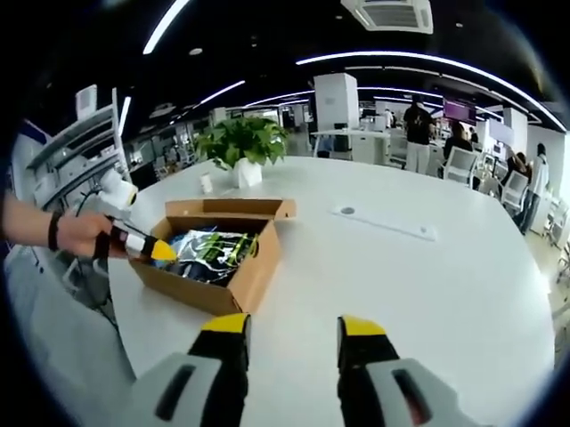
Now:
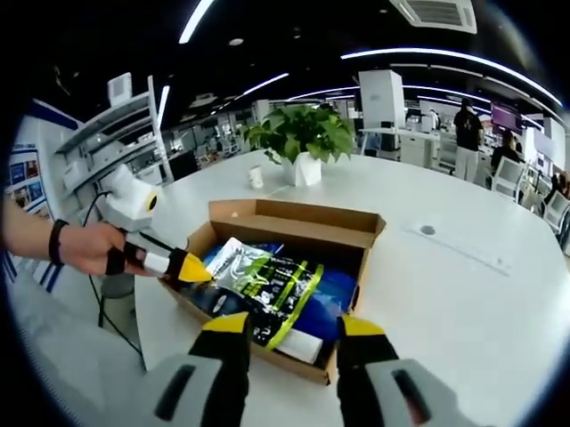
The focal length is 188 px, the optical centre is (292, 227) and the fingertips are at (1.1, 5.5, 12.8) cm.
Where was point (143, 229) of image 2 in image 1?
[124, 220]
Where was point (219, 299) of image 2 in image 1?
[186, 268]
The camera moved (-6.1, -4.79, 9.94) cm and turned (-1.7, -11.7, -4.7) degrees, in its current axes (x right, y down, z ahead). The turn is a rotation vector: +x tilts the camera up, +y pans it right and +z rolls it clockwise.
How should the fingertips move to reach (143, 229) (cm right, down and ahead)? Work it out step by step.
Match in image 1: (124, 220)
Lens distortion: too large to triangulate
Estimated depth: about 21.0 cm
Right of the camera: about -21.7 cm
Down from the camera: about 0.3 cm
From the fingertips = (right, down, depth) - fingertips = (-21.7, 0.3, 21.0) - (1.1, 5.5, 12.8) = (-22.8, -5.2, 8.2) cm
Between the fingers? no
